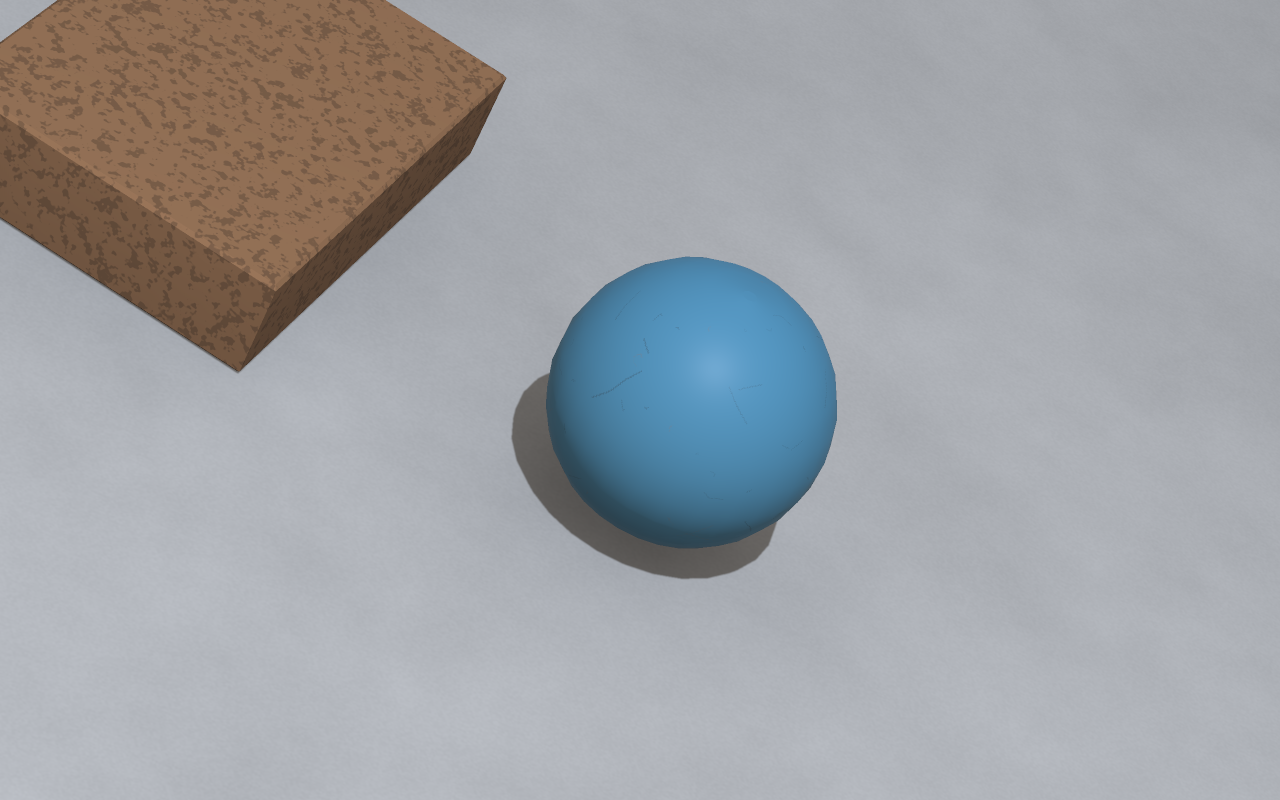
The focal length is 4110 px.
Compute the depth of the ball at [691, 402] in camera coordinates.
0.774 m.
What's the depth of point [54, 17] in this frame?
0.822 m.
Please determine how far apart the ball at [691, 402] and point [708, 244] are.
0.127 m.
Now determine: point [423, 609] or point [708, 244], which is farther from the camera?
Point [708, 244].
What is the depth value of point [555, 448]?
0.798 m.
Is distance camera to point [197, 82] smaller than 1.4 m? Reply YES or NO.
YES.
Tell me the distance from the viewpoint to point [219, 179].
0.804 m.
